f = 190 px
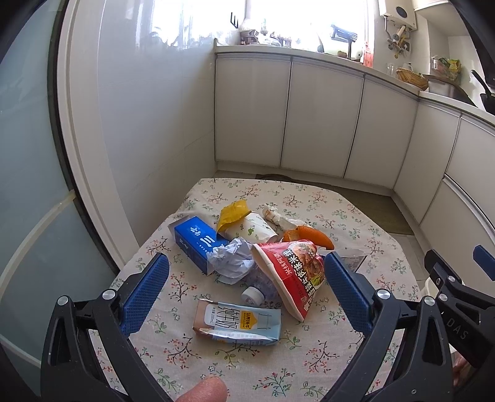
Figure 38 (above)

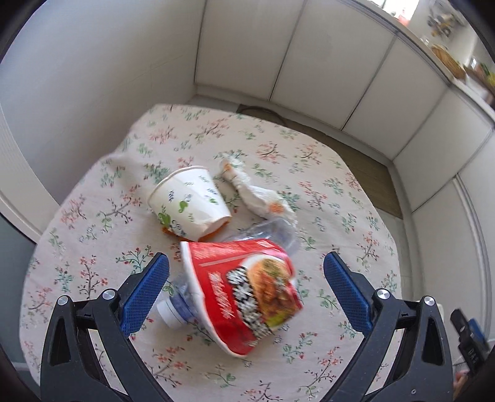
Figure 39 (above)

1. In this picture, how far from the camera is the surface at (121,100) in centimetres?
39.5 centimeters
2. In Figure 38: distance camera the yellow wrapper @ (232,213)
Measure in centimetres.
36.5 centimeters
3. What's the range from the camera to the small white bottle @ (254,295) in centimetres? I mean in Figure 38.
25.3 centimeters
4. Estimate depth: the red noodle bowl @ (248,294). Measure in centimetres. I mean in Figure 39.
13.8 centimeters
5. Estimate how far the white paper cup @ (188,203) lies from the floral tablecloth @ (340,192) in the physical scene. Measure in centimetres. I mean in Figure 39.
28.0 centimeters
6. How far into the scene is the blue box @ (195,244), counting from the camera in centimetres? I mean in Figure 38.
32.3 centimeters
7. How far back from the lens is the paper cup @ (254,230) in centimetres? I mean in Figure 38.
34.5 centimeters
